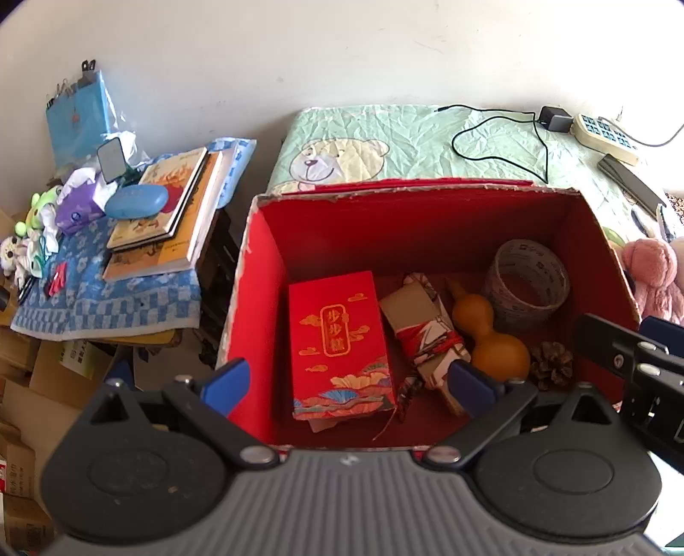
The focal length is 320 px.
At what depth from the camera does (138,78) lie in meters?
0.449

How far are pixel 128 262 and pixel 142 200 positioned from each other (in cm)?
9.7

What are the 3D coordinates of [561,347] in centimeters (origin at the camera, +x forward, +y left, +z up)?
(24.4, -19.3, -5.8)

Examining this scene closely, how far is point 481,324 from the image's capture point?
0.869 feet

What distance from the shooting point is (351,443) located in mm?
250

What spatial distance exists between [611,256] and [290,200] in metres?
0.263

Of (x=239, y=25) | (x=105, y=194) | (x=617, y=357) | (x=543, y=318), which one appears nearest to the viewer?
(x=617, y=357)

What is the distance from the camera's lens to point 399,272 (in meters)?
0.333

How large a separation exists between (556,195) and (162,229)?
0.471 m

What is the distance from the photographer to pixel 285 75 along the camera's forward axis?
0.499 meters

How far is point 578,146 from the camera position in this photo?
460mm

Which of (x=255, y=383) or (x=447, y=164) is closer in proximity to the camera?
(x=255, y=383)

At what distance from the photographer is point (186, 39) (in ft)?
1.322

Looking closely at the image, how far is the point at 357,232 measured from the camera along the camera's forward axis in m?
0.278

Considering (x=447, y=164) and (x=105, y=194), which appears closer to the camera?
(x=447, y=164)

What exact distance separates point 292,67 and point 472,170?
376mm

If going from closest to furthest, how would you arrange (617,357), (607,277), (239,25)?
1. (617,357)
2. (607,277)
3. (239,25)

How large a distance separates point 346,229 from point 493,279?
0.140 meters

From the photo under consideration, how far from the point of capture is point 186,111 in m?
0.545

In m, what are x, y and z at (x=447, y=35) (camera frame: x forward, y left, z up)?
(0.415, -0.168, 0.438)

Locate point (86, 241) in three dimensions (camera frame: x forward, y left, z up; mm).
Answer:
(475, 542, 86)

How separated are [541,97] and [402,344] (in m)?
0.592
